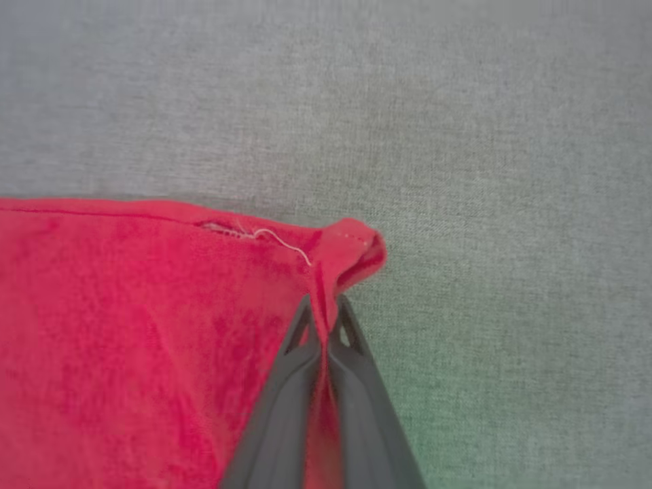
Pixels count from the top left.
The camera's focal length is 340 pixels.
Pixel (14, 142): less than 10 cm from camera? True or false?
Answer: false
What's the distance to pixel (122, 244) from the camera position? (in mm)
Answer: 130
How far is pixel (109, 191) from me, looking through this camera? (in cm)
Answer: 14.5
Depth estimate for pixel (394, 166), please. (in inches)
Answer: 6.0
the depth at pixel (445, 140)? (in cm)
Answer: 15.7
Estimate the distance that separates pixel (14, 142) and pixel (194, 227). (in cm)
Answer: 10.8
